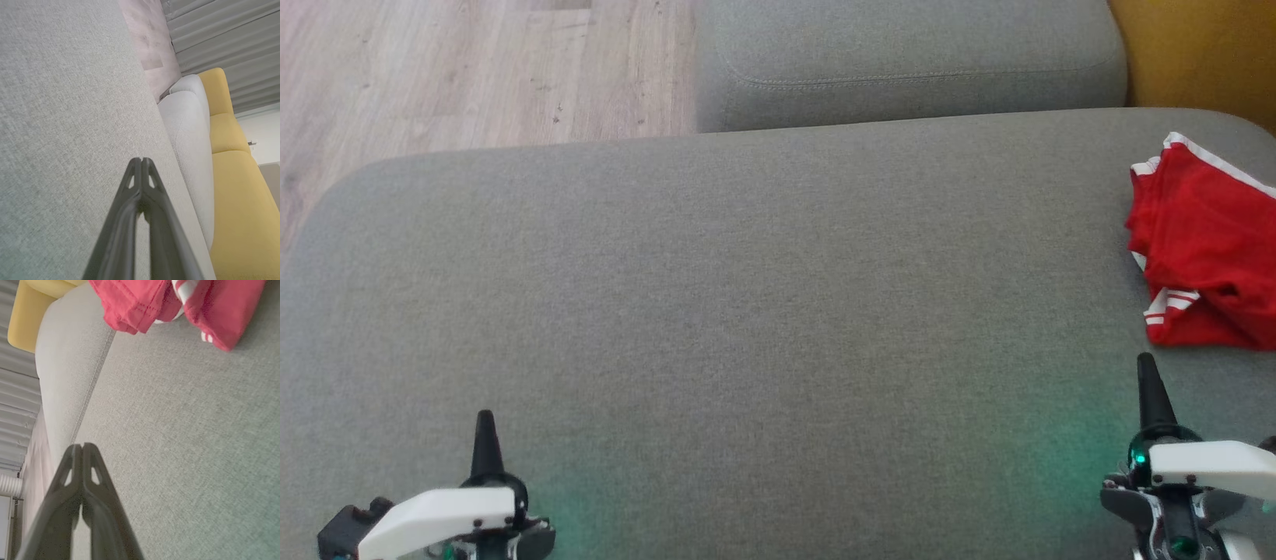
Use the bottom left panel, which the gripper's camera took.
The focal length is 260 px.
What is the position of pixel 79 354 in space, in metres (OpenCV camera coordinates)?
(-0.147, -0.161, 0.629)

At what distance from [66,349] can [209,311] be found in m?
0.663

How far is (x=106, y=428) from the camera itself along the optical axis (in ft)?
0.995

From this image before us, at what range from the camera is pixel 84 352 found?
609 millimetres

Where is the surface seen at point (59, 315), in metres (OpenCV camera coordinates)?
(-0.366, -0.482, 1.169)

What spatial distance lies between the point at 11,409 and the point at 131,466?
386.7 cm

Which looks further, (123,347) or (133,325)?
(123,347)

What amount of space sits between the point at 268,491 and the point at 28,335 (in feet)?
9.370

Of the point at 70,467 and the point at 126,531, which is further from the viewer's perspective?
the point at 70,467

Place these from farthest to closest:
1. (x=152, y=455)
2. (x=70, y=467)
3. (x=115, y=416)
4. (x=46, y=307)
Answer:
(x=46, y=307) → (x=115, y=416) → (x=152, y=455) → (x=70, y=467)

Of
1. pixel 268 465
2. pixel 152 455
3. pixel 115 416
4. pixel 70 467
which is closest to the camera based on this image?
pixel 70 467

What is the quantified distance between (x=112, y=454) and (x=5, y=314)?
12.006ft

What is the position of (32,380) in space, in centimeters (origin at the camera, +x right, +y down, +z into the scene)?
(-153.7, -58.2, 355.6)

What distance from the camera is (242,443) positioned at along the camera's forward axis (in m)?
0.156

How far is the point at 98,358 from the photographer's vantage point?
1.882ft

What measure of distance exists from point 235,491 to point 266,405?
0.156 ft

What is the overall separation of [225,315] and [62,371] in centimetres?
64.2

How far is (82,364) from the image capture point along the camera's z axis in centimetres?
61.0

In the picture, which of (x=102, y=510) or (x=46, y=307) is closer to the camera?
(x=102, y=510)

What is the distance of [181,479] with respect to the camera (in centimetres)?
18.3

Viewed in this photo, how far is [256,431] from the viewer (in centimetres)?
15.2

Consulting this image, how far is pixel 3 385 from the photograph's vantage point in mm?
3436

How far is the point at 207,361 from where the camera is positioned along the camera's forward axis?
194 mm
